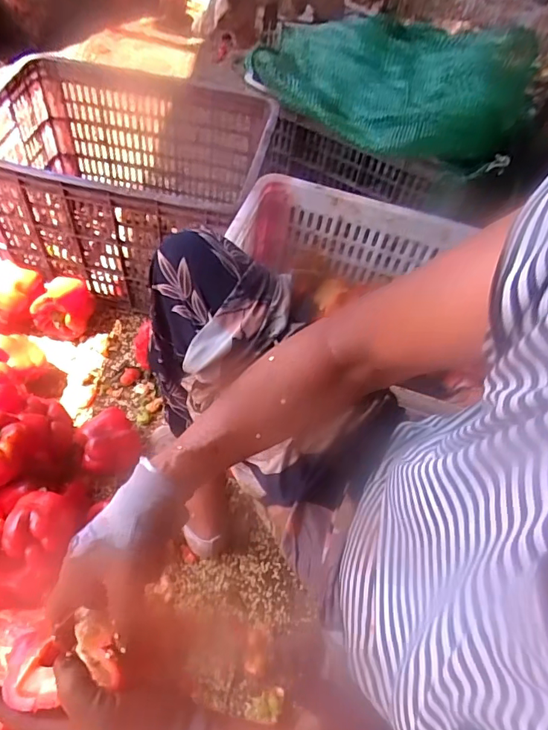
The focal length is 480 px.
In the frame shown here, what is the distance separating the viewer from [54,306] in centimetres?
91.6

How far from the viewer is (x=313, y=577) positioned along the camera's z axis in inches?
19.07

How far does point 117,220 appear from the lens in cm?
87.1

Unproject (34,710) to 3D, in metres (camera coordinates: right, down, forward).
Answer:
(-0.180, 0.259, 0.307)

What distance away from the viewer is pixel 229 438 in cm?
38.1

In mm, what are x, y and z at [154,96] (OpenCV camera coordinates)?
(-258, -530, 1076)

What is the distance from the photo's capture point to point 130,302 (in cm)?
103.2

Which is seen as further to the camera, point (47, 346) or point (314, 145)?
point (314, 145)

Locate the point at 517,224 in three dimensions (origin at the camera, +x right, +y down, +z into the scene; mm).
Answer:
(121, -67, 276)

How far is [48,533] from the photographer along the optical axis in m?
0.582

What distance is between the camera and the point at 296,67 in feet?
3.486

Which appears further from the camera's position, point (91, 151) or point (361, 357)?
point (91, 151)

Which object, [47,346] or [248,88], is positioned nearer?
[47,346]

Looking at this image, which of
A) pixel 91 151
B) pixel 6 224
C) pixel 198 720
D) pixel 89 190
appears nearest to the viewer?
pixel 198 720

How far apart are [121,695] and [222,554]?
439 millimetres

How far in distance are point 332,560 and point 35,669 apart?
268 millimetres

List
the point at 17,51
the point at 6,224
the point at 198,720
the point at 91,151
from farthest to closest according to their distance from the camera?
the point at 17,51
the point at 91,151
the point at 6,224
the point at 198,720

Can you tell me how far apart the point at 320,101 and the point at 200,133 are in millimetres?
241

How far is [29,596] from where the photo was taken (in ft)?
1.969

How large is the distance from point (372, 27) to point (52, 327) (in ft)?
2.871

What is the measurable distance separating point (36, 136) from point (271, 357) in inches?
39.30

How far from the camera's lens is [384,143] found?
0.948 meters

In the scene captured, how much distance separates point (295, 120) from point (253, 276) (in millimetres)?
688
